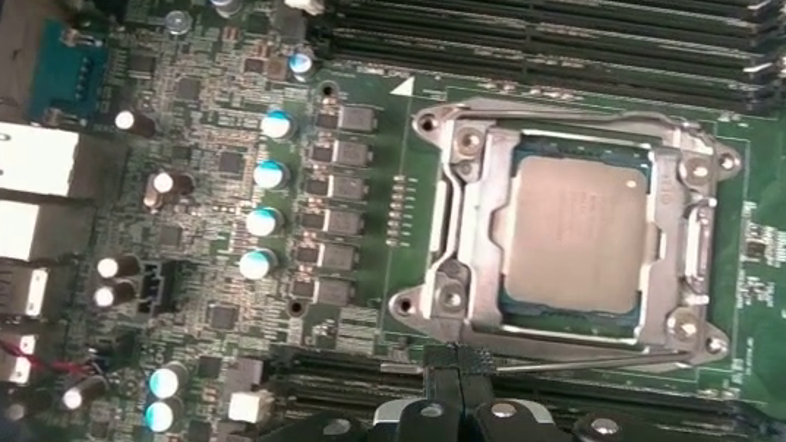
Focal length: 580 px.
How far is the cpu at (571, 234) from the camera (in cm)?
17.6
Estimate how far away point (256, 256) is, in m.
0.168
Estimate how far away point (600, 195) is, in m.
0.173
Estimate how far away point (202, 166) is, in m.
0.180
